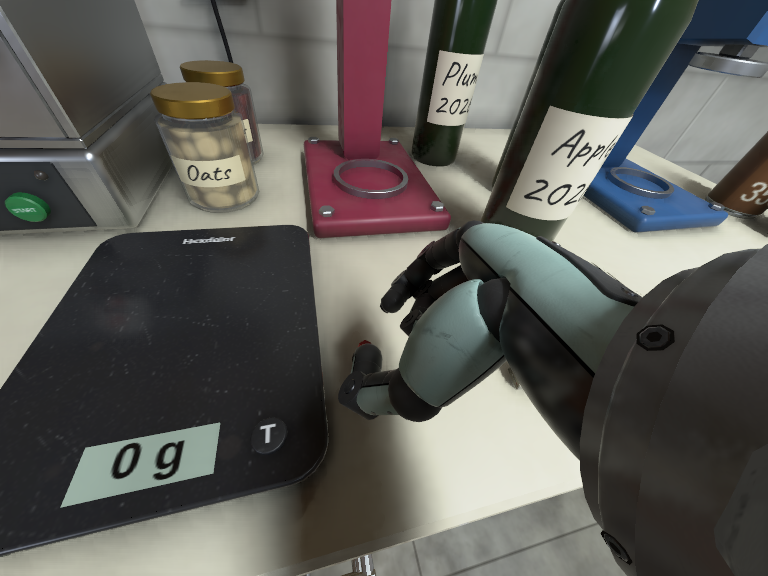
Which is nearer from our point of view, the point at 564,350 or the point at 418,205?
the point at 564,350

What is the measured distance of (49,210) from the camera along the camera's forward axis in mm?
251

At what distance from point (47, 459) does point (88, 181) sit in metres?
0.22

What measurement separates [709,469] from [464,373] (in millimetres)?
51

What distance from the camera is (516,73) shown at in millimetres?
560

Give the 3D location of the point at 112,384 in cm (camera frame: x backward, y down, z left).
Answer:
(-16.4, 5.4, 15.3)

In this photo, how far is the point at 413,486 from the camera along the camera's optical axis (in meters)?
0.16

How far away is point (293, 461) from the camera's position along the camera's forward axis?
0.480 feet

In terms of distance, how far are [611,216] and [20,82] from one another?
1.942 ft

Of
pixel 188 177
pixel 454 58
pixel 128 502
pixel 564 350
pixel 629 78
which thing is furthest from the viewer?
pixel 454 58

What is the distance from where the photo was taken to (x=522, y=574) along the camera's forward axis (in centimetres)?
78.9

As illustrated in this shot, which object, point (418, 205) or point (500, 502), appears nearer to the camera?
point (500, 502)

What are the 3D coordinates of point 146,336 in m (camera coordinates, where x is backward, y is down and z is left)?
(-0.187, 0.031, 0.152)

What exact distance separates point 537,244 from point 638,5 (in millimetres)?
189

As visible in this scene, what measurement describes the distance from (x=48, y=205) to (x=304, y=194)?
224mm

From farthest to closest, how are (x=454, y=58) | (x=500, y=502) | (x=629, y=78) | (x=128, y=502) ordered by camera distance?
(x=454, y=58)
(x=629, y=78)
(x=500, y=502)
(x=128, y=502)

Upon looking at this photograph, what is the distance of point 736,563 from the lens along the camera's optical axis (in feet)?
0.07

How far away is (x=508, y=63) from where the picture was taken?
1.785ft

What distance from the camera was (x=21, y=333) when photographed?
0.20 metres

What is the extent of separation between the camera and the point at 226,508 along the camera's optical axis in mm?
145

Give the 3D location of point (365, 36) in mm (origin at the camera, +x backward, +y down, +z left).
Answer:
(-306, -264, 19)

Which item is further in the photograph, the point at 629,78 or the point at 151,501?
the point at 629,78

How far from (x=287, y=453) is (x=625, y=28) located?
29.9 centimetres
